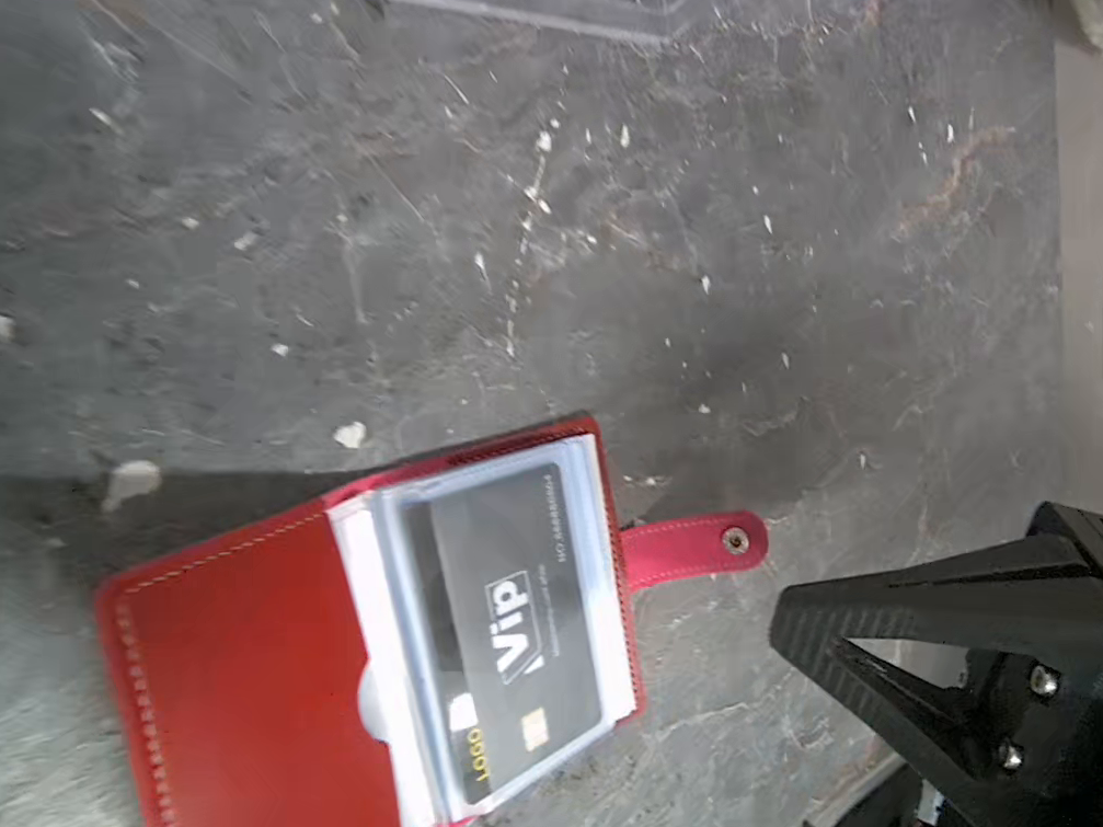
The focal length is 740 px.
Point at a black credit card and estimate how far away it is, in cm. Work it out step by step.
Position in the image: (495, 561)
Opposite edges: (480, 484), (532, 764)
Apparent size = sqrt((532 - 480)**2 + (764 - 484)**2) = 285 px
Physical size ~ 8.5 cm
Depth = focal length * physical size / apparent size = 740 * 8.5 / 285 = 22.1 cm
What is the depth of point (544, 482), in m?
0.237
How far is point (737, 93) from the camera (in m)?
0.311
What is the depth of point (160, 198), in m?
0.173
